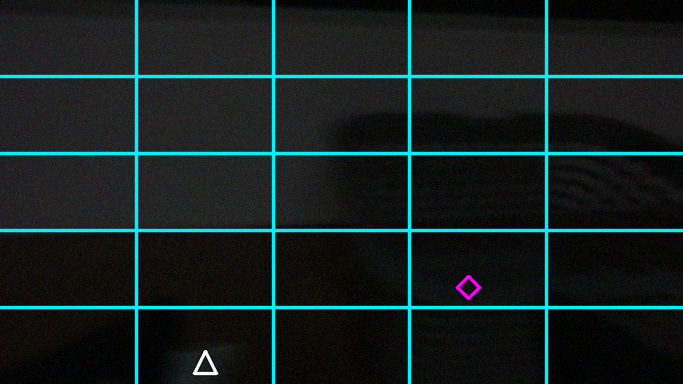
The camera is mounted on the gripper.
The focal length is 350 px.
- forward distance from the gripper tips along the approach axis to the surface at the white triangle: 8.5 in.
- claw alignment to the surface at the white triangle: Left: 6.7 in / down: 11.8 in.
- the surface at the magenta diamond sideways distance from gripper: Right: 3.2 in.
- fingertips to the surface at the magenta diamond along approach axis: 4.0 in.
